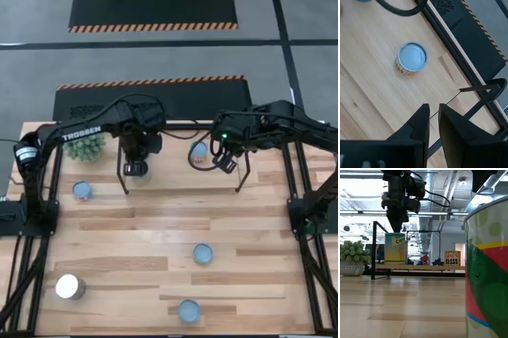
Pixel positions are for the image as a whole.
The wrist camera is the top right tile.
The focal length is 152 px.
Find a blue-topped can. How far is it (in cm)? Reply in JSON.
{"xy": [412, 57], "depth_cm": 32.4}
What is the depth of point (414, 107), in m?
0.371
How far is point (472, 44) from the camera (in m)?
1.436
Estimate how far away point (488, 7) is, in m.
1.592
